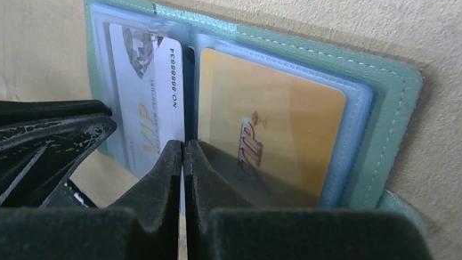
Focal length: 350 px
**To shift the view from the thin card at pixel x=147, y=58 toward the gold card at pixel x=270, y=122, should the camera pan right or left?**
Right.

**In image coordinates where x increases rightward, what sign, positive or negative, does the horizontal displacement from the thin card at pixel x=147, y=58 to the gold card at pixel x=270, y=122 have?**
Positive.

